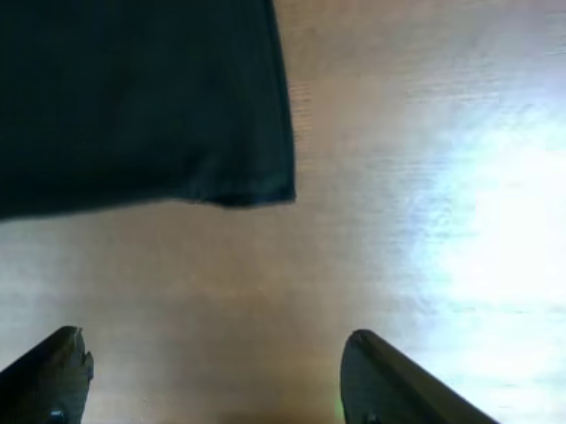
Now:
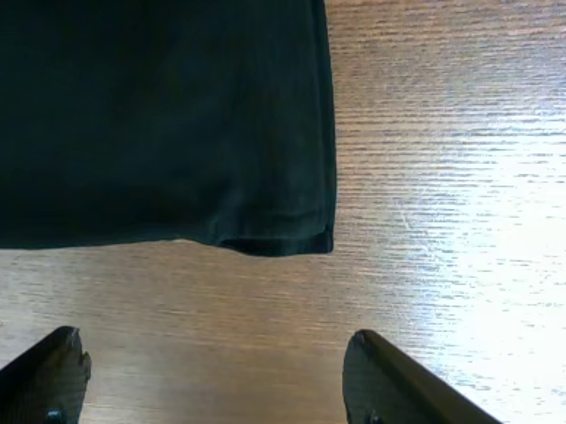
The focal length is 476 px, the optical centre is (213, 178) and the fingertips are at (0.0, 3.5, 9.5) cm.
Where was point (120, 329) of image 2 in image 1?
[120, 289]
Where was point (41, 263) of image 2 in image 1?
[45, 236]
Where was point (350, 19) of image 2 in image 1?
[293, 13]
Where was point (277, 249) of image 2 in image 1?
[249, 201]
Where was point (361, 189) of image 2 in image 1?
[313, 147]
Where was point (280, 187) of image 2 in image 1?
[249, 150]
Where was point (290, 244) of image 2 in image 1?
[260, 196]
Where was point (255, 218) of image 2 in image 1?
[229, 177]
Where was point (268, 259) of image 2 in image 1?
[241, 212]
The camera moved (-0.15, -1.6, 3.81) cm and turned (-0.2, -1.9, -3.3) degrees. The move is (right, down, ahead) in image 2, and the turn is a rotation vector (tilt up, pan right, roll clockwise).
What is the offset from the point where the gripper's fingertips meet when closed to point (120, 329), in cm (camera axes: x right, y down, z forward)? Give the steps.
In image 1: (120, 289)
Lens distortion: small
With the camera's turn undone = (120, 289) rotated by (0.2, 1.9, 3.3) degrees = (130, 282)
Disparity in y = 282 - 329 = -47 px
Pixels from centre = 282 - 178 = 104 px
Depth = (focal length × move down - pixels from centre × move ahead) / disparity = (476 × (-1.6) - 104 × 3.81) / (-47) = (-761.6 - 396.24) / (-47) = -1157.84 / (-47) = 24.6 cm
Right of the camera = (x - centre x) × depth / focal length = (120 - 213) × 24.6 / 476 = -4.8 cm
Down from the camera = (y - centre y) × depth / focal length = (329 - 178) × 24.6 / 476 = 7.8 cm
Offset = (right, down, depth) - fingertips = (-4.8, 7.8, 24.6) - (0.0, 3.5, 9.5) = (-4.8, 4.3, 15.1) cm
Would the fingertips close on that exact spot? no
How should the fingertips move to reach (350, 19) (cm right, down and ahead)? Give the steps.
In image 1: (293, 13)
Lens distortion: small
With the camera's turn undone = (293, 13) rotated by (0.2, 1.9, 3.3) degrees = (319, 15)
Disparity in x = 319 - 350 = -31 px
Pixels from centre = 319 - 213 = 106 px
Depth = (focal length × move right - pixels from centre × move ahead) / disparity = (476 × (-0.15) - 106 × 3.81) / (-31) = (-71.4 - 403.86) / (-31) = -475.26 / (-31) = 15.3 cm
Right of the camera = (x - centre x) × depth / focal length = (350 - 213) × 15.3 / 476 = 4.4 cm
Down from the camera = (y - centre y) × depth / focal length = (19 - 178) × 15.3 / 476 = -5.1 cm
Offset = (right, down, depth) - fingertips = (4.4, -5.1, 15.3) - (0.0, 3.5, 9.5) = (4.4, -8.6, 5.8) cm
Would the fingertips close on that exact spot? no
